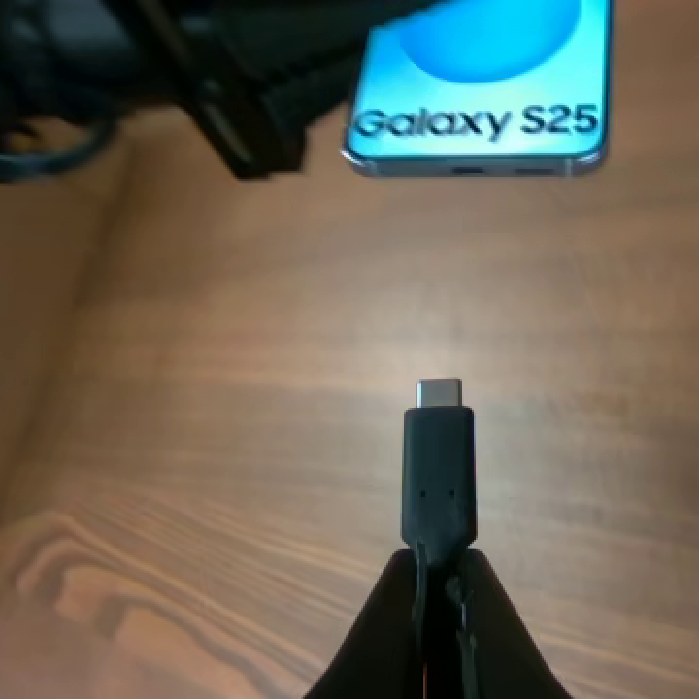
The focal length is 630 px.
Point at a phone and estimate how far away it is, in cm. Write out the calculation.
Position in the image: (482, 88)
Opposite edges: (356, 88), (608, 88)
Span in pixels = 608 - 356 = 252 px
Real span: about 6.9 cm
Distance = focal length * real span / span in pixels = 630 * 6.9 / 252 = 17.2 cm
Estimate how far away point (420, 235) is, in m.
0.581
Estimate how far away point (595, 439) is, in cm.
42.8
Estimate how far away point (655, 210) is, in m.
0.461
